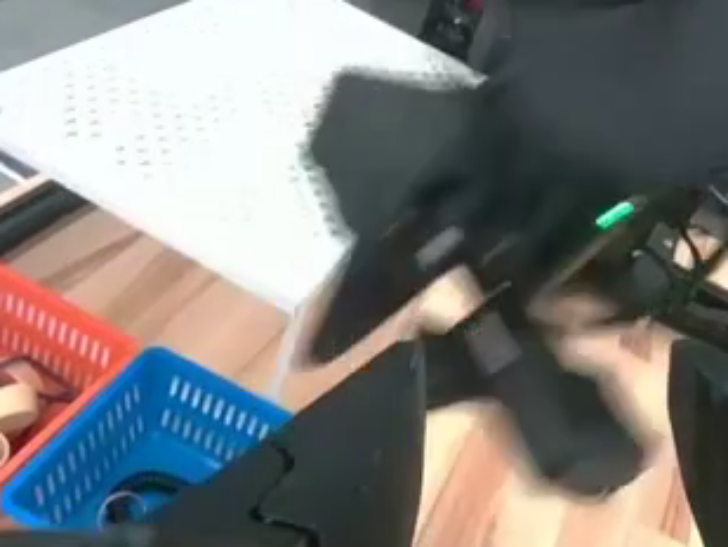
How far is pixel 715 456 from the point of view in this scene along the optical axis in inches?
3.32

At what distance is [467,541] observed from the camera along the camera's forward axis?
0.467 m

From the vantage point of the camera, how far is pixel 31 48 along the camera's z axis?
226.9 centimetres

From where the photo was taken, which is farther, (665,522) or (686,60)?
(665,522)

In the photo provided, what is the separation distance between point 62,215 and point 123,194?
0.646 feet

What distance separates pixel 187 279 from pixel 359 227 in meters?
0.386

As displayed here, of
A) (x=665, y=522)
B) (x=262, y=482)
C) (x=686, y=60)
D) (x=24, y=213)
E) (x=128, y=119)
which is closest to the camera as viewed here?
(x=262, y=482)

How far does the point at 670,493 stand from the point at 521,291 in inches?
14.65

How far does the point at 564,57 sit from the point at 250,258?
0.263m

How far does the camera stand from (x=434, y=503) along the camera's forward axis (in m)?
0.481

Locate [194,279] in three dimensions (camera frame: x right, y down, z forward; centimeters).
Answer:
(-11.8, 0.3, 57.1)

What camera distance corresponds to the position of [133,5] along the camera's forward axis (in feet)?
8.506

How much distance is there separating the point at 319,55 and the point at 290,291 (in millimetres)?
245

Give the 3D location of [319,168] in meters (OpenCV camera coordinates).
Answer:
(-0.012, -0.030, 0.218)

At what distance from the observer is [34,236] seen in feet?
1.848

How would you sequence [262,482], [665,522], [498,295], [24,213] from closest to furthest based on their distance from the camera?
[262,482] < [498,295] < [665,522] < [24,213]

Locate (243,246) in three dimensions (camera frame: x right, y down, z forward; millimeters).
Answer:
(-59, -14, 403)

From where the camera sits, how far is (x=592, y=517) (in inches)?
19.59

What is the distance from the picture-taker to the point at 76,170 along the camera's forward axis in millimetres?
413

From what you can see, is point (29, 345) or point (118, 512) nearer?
point (118, 512)

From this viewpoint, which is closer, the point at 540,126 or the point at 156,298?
the point at 540,126

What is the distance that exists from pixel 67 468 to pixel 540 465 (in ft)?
0.915

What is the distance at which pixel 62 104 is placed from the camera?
45.0 cm
